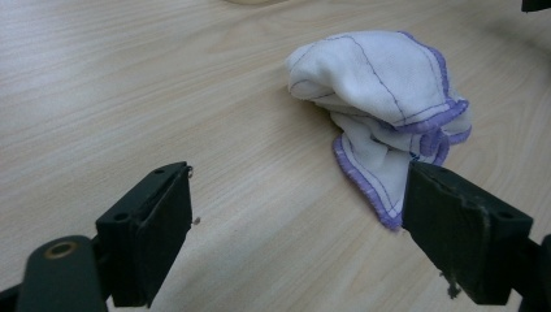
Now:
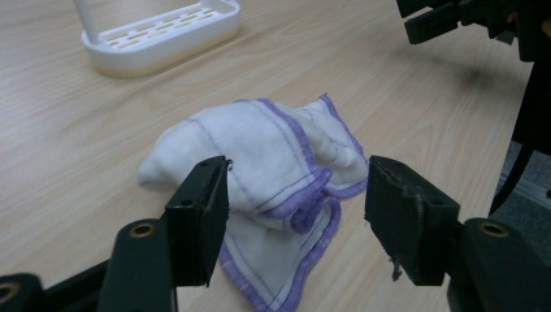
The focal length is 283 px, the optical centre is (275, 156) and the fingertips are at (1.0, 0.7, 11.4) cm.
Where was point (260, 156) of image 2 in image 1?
[408, 76]
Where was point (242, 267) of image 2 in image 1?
[367, 175]
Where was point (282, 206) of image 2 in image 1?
[428, 121]
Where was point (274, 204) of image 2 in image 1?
[421, 118]
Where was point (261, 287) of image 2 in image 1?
[384, 195]
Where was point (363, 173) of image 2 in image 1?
[466, 125]
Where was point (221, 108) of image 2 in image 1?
[366, 32]
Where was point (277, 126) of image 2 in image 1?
[424, 53]
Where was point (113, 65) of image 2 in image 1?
out of view
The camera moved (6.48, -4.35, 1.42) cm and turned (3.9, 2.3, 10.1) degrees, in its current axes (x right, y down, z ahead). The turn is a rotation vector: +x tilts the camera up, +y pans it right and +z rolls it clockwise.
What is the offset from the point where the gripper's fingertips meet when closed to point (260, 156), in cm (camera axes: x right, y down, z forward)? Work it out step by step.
In image 1: (408, 76)
Lens distortion: small
Without the rotation = (408, 76) rotated by (-3.9, -2.3, -10.1) degrees = (378, 77)
Disparity in x = 378 - 260 = 118 px
Pixels from centre = 378 - 275 = 103 px
Depth = (focal length × move right - pixels from centre × move ahead) / disparity = (283 × 6.48 - 103 × 1.42) / 118 = (1833.84 - 146.26) / 118 = 1687.58 / 118 = 14.3 cm
Right of the camera = (x - centre x) × depth / focal length = (260 - 275) × 14.3 / 283 = -0.8 cm
Down from the camera = (y - centre y) × depth / focal length = (156 - 156) × 14.3 / 283 = 0.0 cm
Offset = (right, down, depth) - fingertips = (-0.8, 0.0, 14.3) - (1.0, 0.7, 11.4) = (-1.8, -0.7, 2.9) cm
Would closing now pinch that exact spot? no
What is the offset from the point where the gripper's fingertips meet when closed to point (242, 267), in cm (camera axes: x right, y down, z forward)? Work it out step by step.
In image 1: (367, 175)
Lens distortion: small
Without the rotation = (367, 175) rotated by (-3.9, -2.3, -10.1) degrees = (359, 179)
Disparity in x = 359 - 242 = 117 px
Pixels from centre = 359 - 275 = 84 px
Depth = (focal length × move right - pixels from centre × move ahead) / disparity = (283 × 6.48 - 84 × 1.42) / 117 = (1833.84 - 119.28) / 117 = 1714.56 / 117 = 14.7 cm
Right of the camera = (x - centre x) × depth / focal length = (242 - 275) × 14.7 / 283 = -1.7 cm
Down from the camera = (y - centre y) × depth / focal length = (267 - 156) × 14.7 / 283 = 5.8 cm
Offset = (right, down, depth) - fingertips = (-1.7, 5.8, 14.7) - (1.0, 0.7, 11.4) = (-2.7, 5.1, 3.3) cm
Would closing now pinch that exact spot? no
